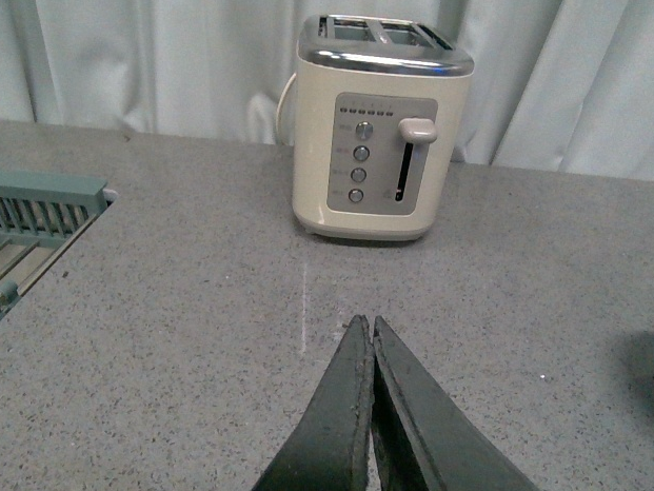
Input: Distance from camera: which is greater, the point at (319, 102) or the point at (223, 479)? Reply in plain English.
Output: When the point at (319, 102) and the point at (223, 479) are compared by camera distance, the farther is the point at (319, 102).
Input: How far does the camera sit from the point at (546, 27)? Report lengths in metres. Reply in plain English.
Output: In this image, the depth of the point at (546, 27) is roughly 0.547 meters.
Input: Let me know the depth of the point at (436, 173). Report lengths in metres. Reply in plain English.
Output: The depth of the point at (436, 173) is 0.390 meters.
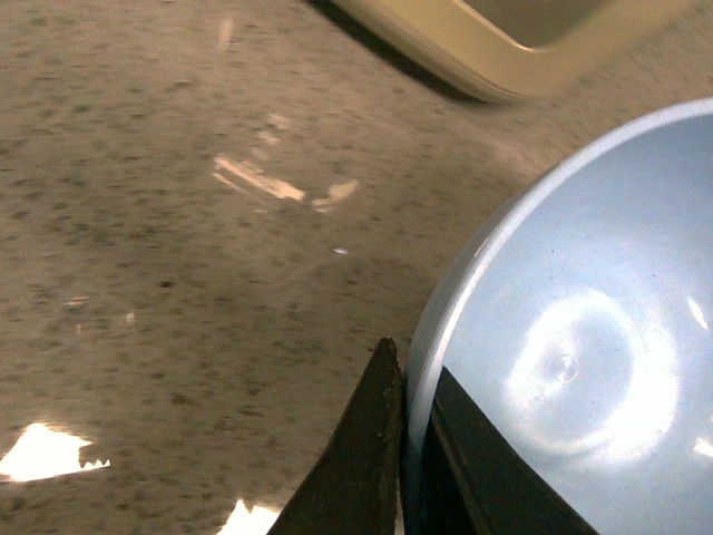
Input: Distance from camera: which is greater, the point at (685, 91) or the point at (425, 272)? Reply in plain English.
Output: When the point at (685, 91) and the point at (425, 272) are compared by camera distance, the farther is the point at (685, 91).
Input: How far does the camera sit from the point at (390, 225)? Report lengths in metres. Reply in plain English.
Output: In this image, the depth of the point at (390, 225) is roughly 0.156 meters.
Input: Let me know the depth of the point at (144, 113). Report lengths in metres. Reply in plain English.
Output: The depth of the point at (144, 113) is 0.128 meters.
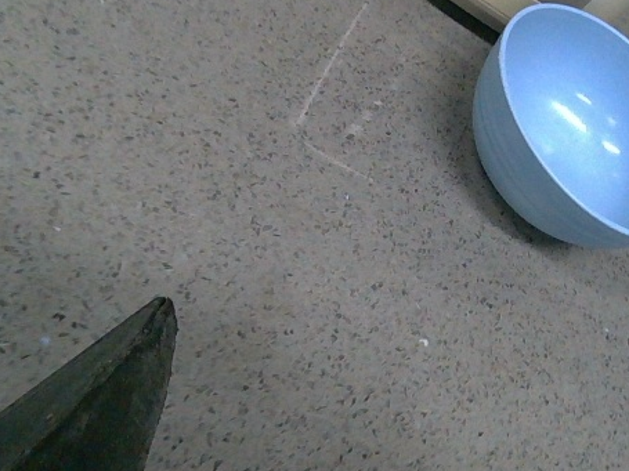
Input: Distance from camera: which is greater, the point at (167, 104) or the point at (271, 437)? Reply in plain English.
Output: When the point at (167, 104) and the point at (271, 437) are compared by camera distance, the farther is the point at (167, 104).
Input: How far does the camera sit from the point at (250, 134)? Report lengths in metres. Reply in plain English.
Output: In this image, the depth of the point at (250, 134) is roughly 0.244 meters.
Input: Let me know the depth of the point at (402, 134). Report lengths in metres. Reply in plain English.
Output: The depth of the point at (402, 134) is 0.280 meters.
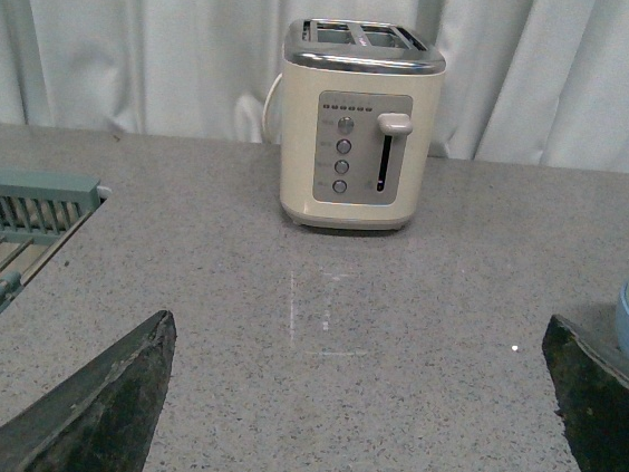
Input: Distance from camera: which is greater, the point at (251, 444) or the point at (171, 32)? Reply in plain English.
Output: When the point at (251, 444) and the point at (171, 32) are compared by camera distance, the farther is the point at (171, 32).
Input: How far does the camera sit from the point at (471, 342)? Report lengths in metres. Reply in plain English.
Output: In this image, the depth of the point at (471, 342) is roughly 0.365 meters.
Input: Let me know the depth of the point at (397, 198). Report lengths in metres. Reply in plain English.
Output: The depth of the point at (397, 198) is 0.459 meters.
